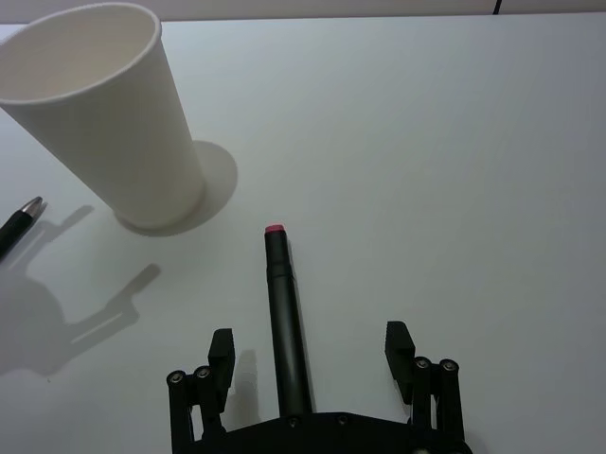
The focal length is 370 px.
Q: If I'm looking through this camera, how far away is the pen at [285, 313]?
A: 201 millimeters
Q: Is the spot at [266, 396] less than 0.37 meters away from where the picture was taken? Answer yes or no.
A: yes
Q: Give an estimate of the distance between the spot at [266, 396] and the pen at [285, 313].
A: 43 millimeters
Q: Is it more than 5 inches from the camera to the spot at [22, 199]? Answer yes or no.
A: yes
